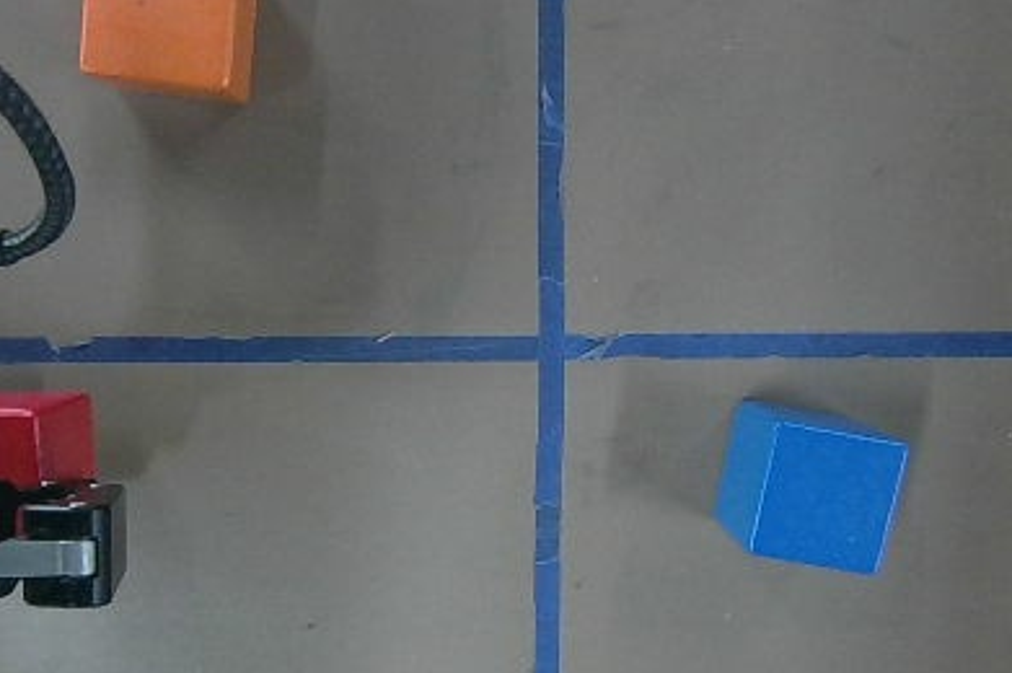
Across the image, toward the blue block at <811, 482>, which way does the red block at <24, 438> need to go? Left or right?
right

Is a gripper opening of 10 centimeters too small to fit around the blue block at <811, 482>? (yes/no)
No

